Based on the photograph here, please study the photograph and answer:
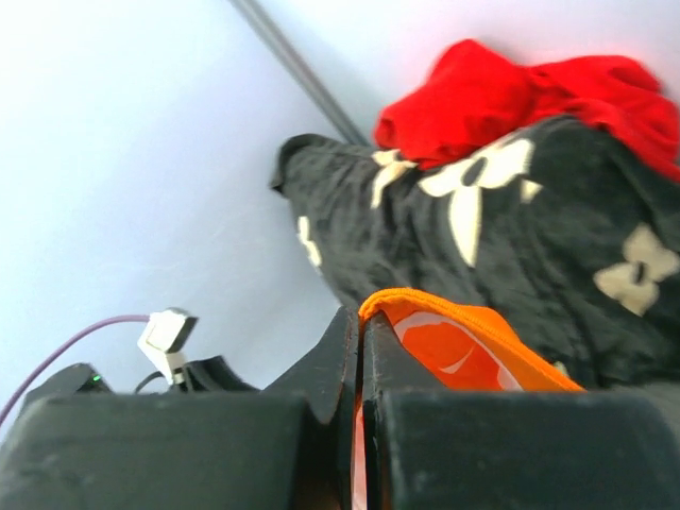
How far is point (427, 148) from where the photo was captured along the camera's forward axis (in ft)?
1.644

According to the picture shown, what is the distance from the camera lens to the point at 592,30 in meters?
0.386

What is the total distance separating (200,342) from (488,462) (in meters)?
0.884

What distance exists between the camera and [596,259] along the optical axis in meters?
0.404

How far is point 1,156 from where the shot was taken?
0.661 m

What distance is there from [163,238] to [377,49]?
45.8cm

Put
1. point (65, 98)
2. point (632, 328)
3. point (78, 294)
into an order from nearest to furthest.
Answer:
point (632, 328) < point (65, 98) < point (78, 294)

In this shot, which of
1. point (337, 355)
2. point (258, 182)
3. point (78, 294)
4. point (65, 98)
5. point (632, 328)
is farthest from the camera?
point (258, 182)

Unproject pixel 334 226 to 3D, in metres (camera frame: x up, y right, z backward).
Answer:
(0.041, -0.007, -0.672)

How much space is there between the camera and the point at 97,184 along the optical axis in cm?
72.4

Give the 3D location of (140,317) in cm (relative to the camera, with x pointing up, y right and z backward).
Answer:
(-10.6, -33.6, -79.9)

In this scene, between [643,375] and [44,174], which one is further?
[44,174]

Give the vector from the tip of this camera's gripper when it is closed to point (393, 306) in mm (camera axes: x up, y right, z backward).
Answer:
(4, 10, 8)

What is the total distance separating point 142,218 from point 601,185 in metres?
0.666

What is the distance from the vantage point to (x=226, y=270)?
85.2 centimetres

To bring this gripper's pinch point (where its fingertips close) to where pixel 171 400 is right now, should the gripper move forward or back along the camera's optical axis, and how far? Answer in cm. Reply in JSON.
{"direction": "back", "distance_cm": 11.4}

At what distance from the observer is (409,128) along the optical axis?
518 millimetres

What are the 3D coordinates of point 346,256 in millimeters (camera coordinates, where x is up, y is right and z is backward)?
(-2, 11, -654)

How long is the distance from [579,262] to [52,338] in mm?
761

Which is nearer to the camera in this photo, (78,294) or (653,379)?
(653,379)

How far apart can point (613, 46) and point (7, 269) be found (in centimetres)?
81.2

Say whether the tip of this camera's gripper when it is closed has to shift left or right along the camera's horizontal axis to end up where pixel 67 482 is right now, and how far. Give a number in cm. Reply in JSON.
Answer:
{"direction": "left", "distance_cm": 2.5}

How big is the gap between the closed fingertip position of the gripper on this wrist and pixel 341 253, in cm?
51.4

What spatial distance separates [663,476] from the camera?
1.15 inches

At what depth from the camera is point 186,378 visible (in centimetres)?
43.8

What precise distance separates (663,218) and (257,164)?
0.633m
